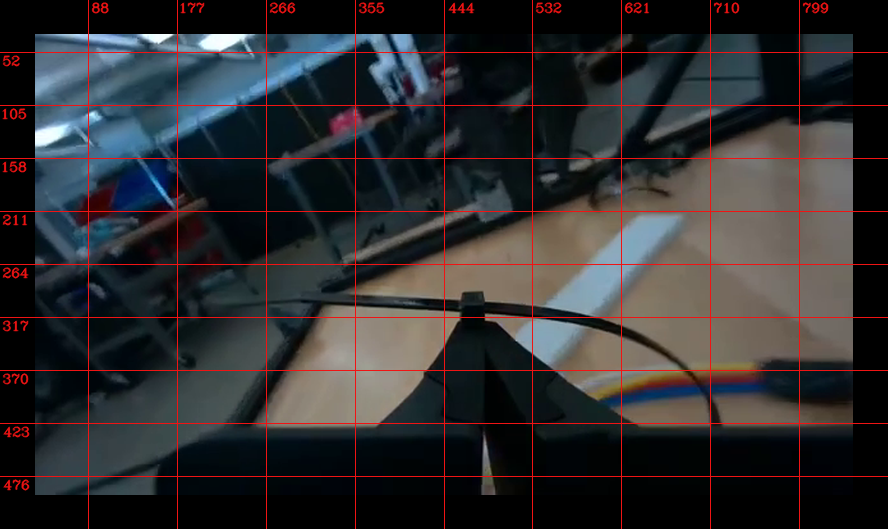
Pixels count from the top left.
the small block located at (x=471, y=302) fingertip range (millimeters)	11
